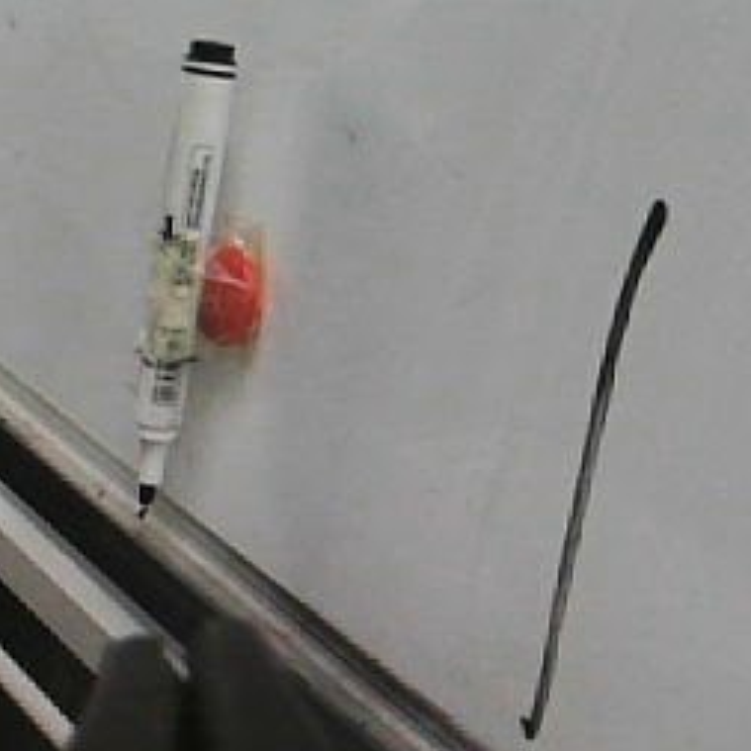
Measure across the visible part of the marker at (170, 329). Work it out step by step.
Actual size ≈ 14.0 cm
Edges: (142, 515), (214, 43)
Size in the image = sqrt((214 - 142)^2 + (515 - 43)^2) = 477 px
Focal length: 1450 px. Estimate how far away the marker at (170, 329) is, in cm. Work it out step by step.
Distance = focal length * actual size / size in the image = 1450 * 14.0 / 477 = 42.6 cm
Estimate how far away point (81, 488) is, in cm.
48.7
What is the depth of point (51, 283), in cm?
50.2
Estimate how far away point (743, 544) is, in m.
0.297
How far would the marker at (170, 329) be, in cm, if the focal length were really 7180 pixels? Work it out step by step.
Distance = focal length * actual size / size in the image = 7180 * 14.0 / 477 = 210.7 cm
